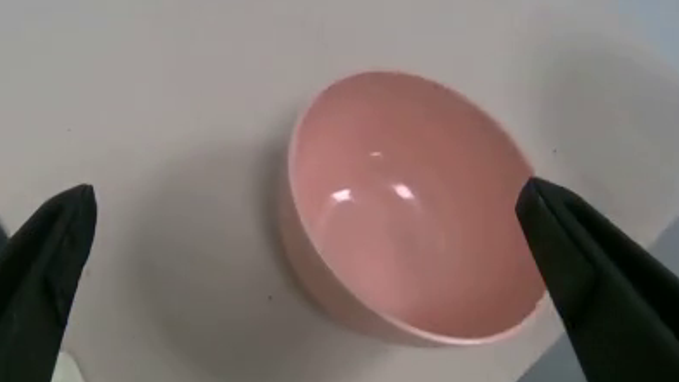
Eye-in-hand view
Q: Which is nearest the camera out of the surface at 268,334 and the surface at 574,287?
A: The surface at 574,287.
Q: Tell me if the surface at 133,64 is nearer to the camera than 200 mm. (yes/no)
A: No.
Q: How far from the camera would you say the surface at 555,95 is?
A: 507 mm.
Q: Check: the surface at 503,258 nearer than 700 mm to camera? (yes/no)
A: Yes.
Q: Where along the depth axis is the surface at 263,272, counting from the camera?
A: 297 mm.
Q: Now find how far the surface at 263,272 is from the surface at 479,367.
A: 135 mm.
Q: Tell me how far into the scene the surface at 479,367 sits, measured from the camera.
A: 323 mm.
